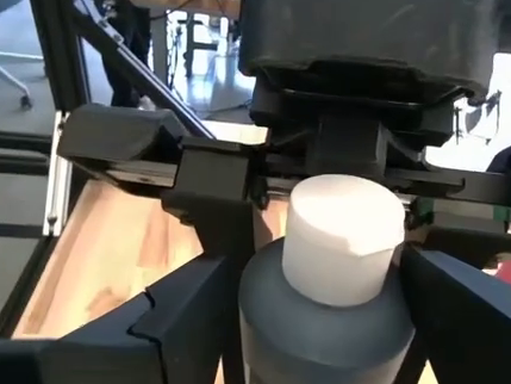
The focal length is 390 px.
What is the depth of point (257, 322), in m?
0.09
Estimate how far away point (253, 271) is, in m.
0.10
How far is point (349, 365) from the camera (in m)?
0.09
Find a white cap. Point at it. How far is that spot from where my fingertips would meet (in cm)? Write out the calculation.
Where the fingertips would meet: pixel (328, 260), depth ≈ 10.9 cm
White cap: pixel (344, 231), depth ≈ 8.3 cm
Forward = object depth - fingertip depth = 8.3 - 10.9 = -2.6 cm
Right of the fingertips ≈ 0.1 cm
Down from the fingertips ≈ -1.1 cm
Distance = √(forward² + right² + down²) = √((-2.6)² + 0.1² + (-1.1)²) = 2.8 cm
